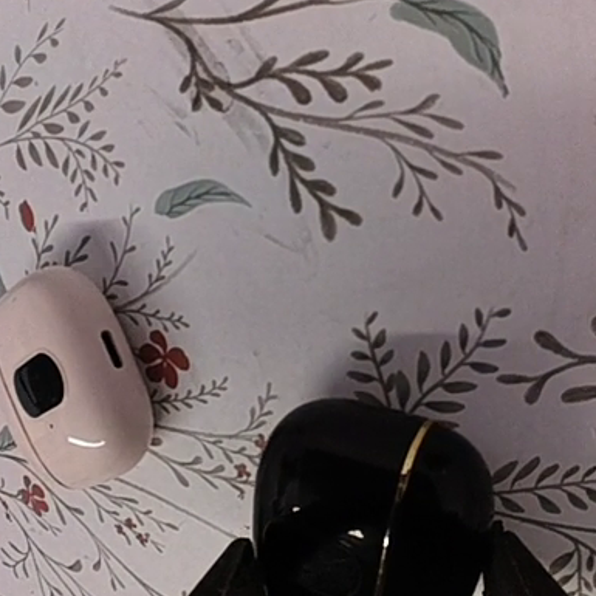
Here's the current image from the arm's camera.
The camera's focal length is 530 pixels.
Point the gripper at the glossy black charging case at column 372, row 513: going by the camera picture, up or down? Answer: up
